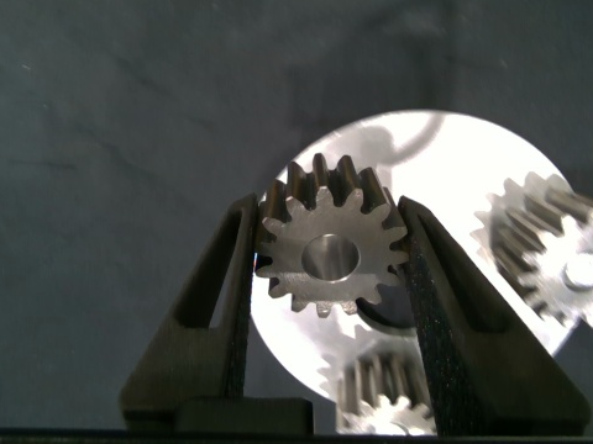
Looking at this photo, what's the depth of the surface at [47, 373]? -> 0.202 meters
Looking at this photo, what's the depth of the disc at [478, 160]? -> 0.148 meters
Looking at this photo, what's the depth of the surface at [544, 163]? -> 0.145 meters
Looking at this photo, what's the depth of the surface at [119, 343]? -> 0.192 meters
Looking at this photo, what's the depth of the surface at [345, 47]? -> 0.144 meters
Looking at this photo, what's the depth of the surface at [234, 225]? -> 0.107 meters
